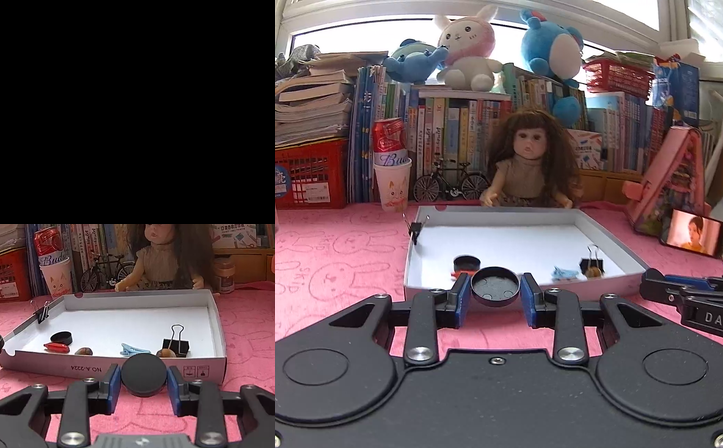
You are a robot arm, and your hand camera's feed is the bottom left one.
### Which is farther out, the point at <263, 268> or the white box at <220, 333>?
the point at <263, 268>

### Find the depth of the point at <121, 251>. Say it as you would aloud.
five hundred eighty millimetres

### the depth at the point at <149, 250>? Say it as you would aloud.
four hundred seventy-six millimetres

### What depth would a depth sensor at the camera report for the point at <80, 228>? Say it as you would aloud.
five hundred sixty-one millimetres

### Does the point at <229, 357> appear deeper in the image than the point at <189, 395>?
yes

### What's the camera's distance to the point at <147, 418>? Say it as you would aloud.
two hundred twelve millimetres

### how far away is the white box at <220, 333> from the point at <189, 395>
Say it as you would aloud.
one hundred ninety-nine millimetres

